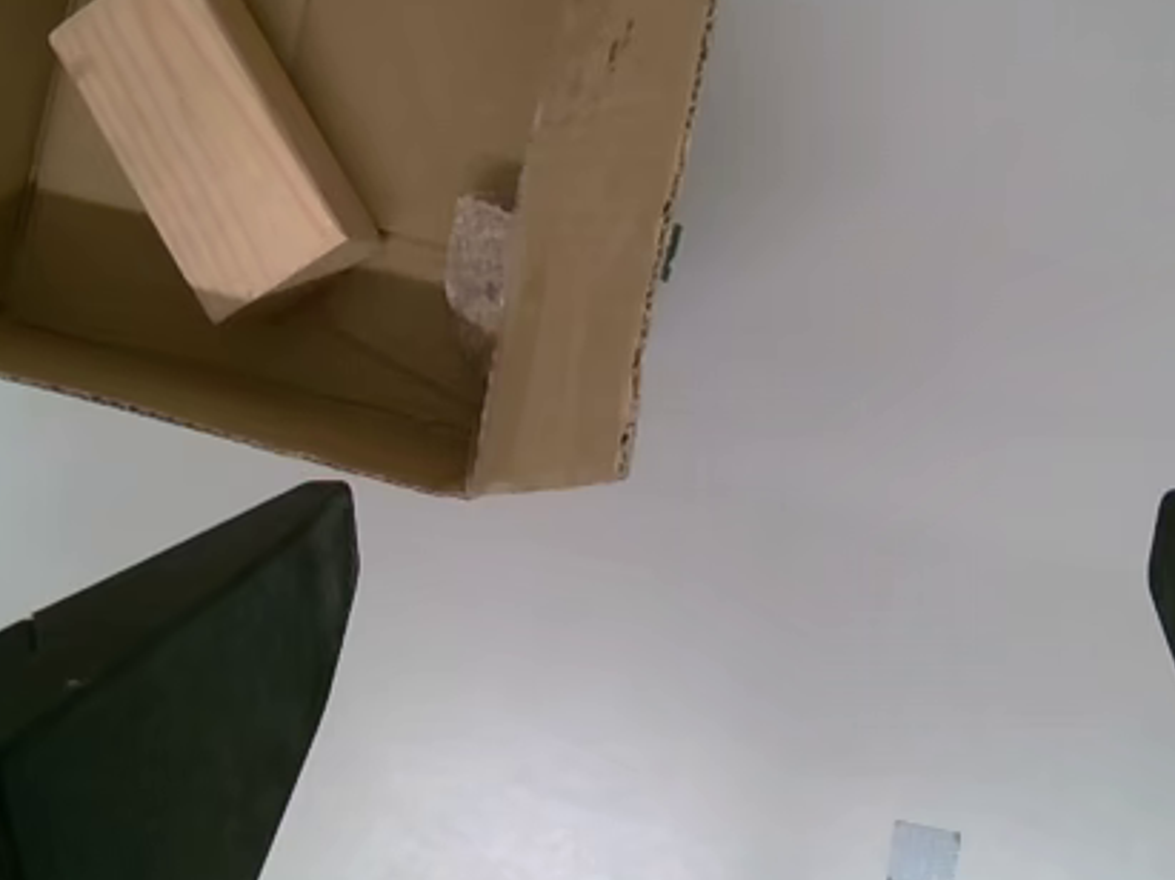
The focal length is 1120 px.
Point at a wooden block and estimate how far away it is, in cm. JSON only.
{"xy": [250, 198], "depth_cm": 39.8}
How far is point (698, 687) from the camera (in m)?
0.418
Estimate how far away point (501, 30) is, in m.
0.430
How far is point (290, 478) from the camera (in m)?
0.443
